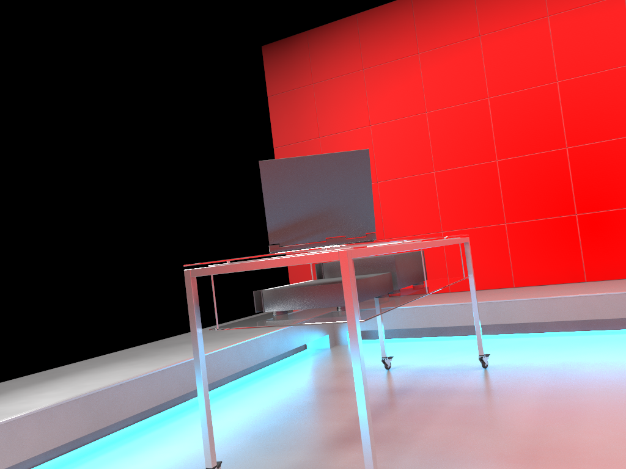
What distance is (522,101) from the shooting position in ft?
13.6

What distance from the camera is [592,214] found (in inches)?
155

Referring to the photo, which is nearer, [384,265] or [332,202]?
[332,202]

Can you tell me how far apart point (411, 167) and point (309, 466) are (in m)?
3.22

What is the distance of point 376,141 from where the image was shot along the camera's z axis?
15.4 ft

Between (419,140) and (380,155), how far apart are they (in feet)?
1.17

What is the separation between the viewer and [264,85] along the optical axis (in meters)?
5.17

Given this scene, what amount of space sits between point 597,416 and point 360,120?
11.0 feet

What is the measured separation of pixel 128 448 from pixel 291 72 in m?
3.79

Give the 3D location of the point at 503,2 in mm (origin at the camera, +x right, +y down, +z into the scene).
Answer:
(1474, -1796, 4197)

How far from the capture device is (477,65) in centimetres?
429

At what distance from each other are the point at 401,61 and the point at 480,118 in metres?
0.84

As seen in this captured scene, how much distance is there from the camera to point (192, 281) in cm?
165

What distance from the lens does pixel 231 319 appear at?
4252mm

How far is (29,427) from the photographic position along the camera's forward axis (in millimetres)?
1864

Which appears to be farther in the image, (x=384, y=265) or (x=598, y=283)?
(x=598, y=283)

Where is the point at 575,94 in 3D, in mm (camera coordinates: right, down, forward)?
(1927, -1030, 3979)

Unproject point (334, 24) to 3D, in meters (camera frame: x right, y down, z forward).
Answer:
(0.19, -1.88, 4.86)

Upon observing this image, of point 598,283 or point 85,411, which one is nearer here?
point 85,411

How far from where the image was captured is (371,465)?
54.5 inches

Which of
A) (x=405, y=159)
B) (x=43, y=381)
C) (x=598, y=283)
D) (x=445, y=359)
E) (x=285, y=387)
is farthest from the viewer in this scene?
(x=405, y=159)

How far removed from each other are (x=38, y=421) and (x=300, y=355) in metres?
2.10

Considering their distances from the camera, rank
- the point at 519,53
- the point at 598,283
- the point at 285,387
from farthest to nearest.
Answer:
the point at 519,53 > the point at 598,283 > the point at 285,387
